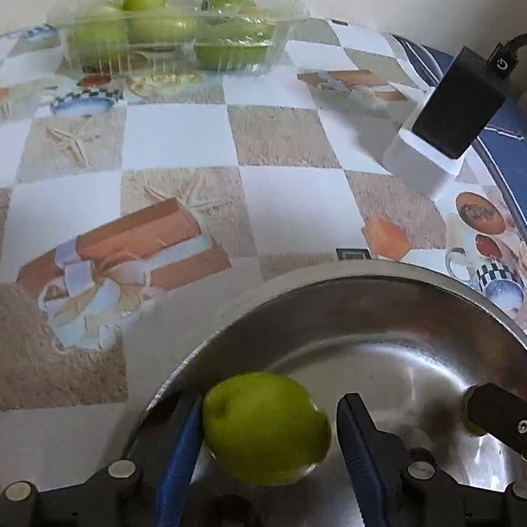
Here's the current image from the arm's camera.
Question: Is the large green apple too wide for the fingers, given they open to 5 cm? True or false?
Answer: False

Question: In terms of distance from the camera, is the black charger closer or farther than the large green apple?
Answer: Farther

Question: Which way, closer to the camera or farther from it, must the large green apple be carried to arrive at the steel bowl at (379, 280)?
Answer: Farther

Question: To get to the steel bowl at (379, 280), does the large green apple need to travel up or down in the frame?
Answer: Up

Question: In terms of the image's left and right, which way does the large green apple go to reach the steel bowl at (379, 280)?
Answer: Right

